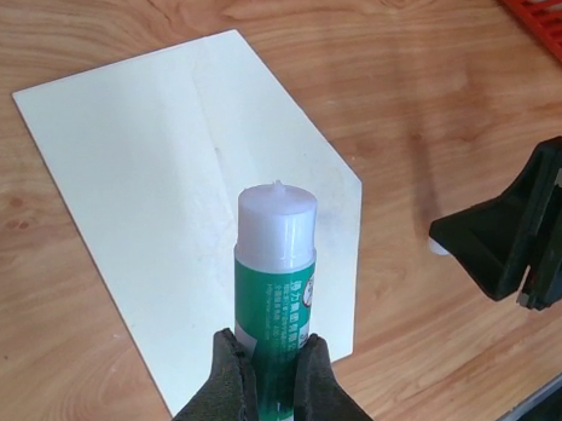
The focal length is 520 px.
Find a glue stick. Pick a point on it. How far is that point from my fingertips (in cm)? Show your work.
Where the fingertips would meet: at (278, 343), depth ≈ 14.9 cm
Glue stick: at (276, 253), depth ≈ 11.4 cm
Forward = object depth - fingertip depth = 11.4 - 14.9 = -3.5 cm
Right of the fingertips ≈ 0.0 cm
Down from the fingertips ≈ -2.4 cm
Distance = √(forward² + right² + down²) = √((-3.5)² + 0.0² + (-2.4)²) = 4.2 cm
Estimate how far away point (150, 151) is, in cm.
28.5
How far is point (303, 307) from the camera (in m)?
0.12
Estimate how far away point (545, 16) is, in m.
0.42
